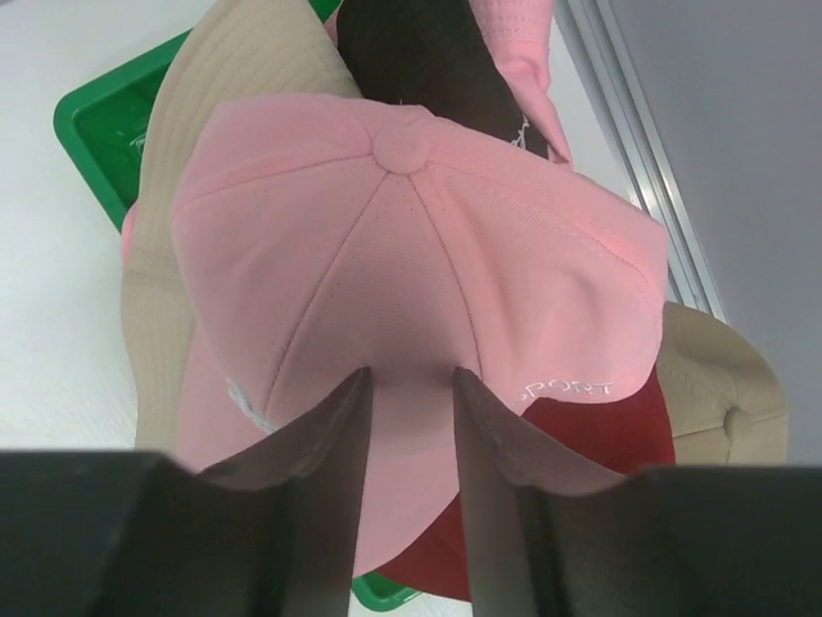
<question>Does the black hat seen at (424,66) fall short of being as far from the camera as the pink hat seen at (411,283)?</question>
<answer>no</answer>
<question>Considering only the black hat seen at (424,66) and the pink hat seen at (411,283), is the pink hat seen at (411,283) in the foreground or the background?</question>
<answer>the foreground</answer>
